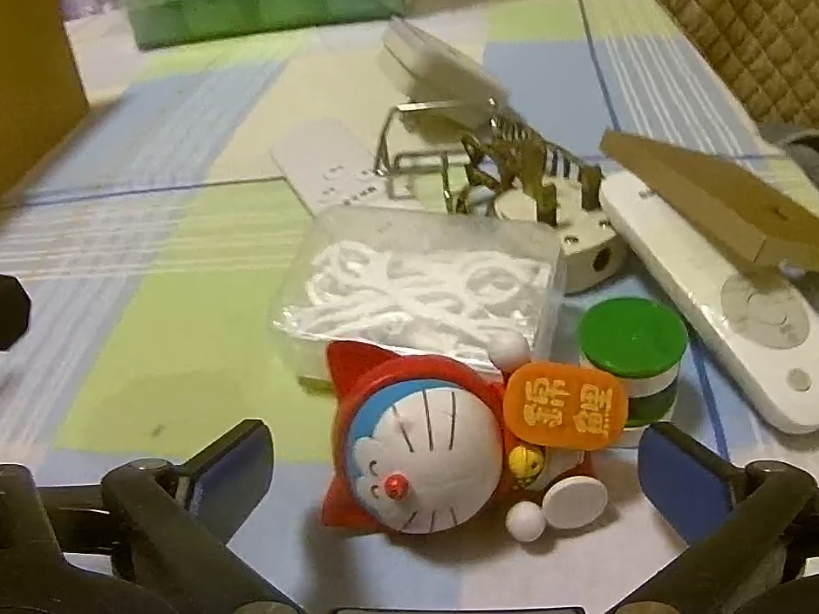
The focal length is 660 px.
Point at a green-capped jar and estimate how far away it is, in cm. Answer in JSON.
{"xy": [632, 360], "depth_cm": 16.9}
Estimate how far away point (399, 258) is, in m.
0.212
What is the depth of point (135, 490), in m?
0.081
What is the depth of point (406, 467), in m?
0.140
